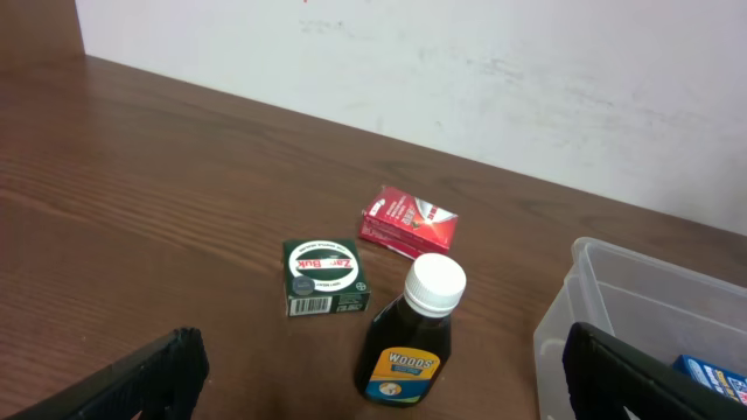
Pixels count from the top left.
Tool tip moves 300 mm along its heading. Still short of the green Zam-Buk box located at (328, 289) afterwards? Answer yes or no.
No.
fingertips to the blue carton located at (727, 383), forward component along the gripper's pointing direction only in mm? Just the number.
128
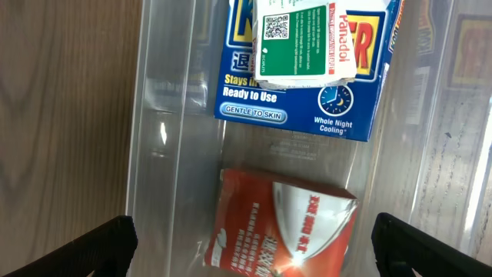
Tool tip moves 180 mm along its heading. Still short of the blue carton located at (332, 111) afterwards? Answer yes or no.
No.
